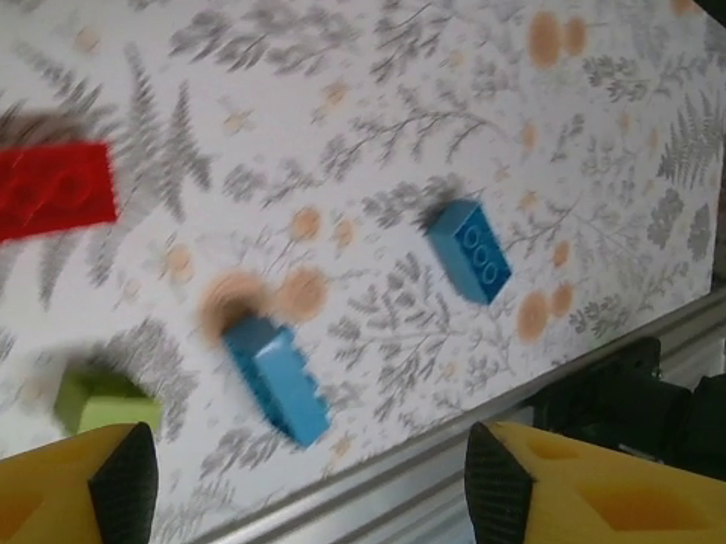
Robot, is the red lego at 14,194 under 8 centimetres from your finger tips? No.
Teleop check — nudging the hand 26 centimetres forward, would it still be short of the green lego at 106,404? No.
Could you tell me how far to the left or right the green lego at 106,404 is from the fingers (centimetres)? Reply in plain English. The arm's lateral step to align the jaws with the green lego at 106,404 is 7.6 centimetres to the left.
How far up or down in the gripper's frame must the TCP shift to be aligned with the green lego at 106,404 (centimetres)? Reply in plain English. The up/down move of the end effector in its own frame that lines it up with the green lego at 106,404 is 8.5 centimetres down.
